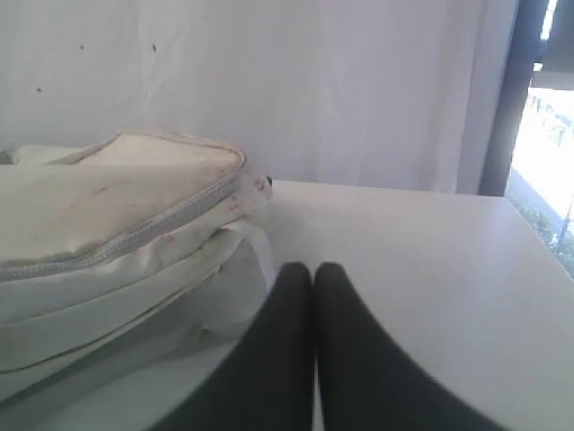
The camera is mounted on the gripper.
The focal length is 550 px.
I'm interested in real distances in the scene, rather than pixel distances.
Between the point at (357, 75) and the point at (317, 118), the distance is 8.8 cm.
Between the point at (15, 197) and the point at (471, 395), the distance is 37.5 cm.
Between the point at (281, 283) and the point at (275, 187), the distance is 66.2 cm.
